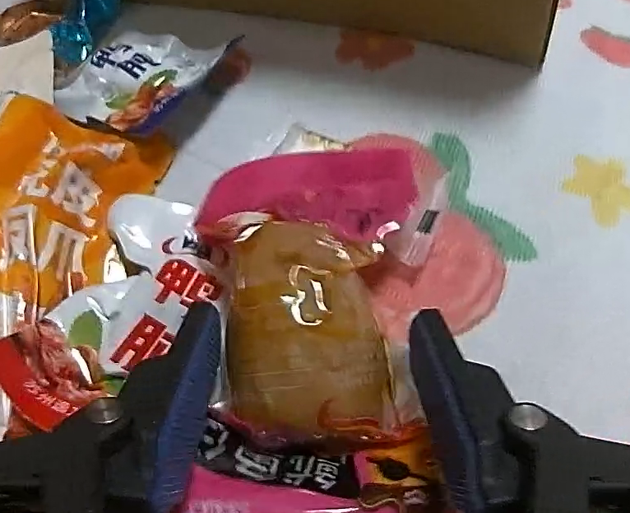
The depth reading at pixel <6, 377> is 10.2 centimeters.
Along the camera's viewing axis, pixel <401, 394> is 11.6 centimeters out.
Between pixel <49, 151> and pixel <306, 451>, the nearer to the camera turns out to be pixel <306, 451>.
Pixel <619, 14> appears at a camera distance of 20.8 centimeters.
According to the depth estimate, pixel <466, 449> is 7.8 centimeters from the camera.
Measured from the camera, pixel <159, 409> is 8.4 centimeters away.
